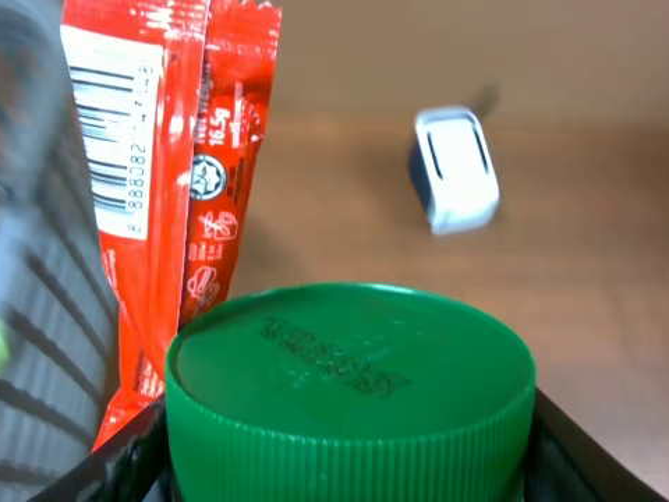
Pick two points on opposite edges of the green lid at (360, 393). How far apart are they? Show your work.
Actual span ≈ 6.0 cm
Opposite edges: (166, 393), (534, 393)
Span in pixels = 534 - 166 = 368 px
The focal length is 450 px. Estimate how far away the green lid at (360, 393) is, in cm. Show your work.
Distance = focal length · actual span / span in pixels = 450 · 6.0 / 368 = 7.3 cm
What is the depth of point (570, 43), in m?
0.601
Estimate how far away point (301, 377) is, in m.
0.075
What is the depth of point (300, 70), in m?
0.585
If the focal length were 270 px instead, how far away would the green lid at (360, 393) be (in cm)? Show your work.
Distance = focal length · actual span / span in pixels = 270 · 6.0 / 368 = 4.4 cm
